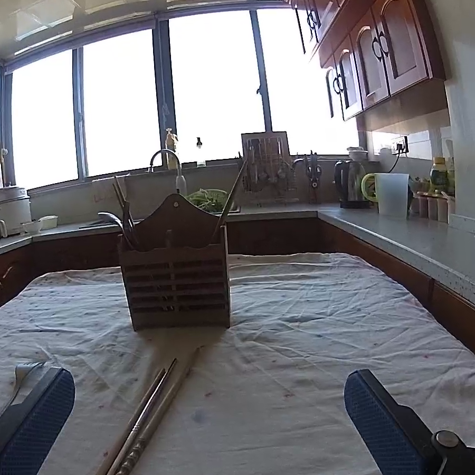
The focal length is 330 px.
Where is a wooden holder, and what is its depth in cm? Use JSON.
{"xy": [175, 283], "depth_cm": 43.6}
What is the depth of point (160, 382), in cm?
32.0
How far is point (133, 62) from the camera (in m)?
1.911
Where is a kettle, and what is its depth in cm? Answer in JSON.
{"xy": [351, 171], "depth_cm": 132.9}
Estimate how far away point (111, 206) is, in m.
1.964
